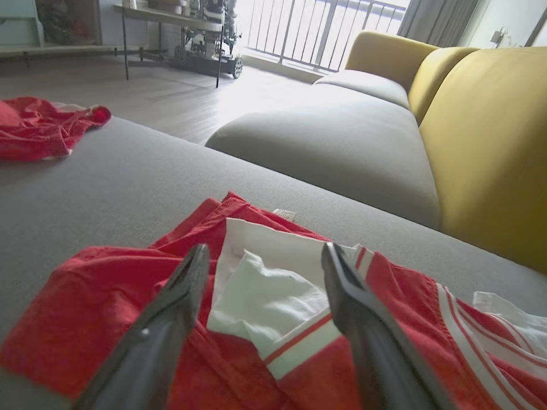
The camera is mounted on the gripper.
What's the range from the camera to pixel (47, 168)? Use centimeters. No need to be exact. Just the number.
33
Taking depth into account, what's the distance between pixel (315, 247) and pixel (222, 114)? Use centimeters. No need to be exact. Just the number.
177
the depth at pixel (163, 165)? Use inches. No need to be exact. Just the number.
15
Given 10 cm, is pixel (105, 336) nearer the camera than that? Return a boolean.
False
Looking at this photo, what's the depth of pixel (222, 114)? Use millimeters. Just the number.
1841
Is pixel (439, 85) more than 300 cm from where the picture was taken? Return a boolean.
False
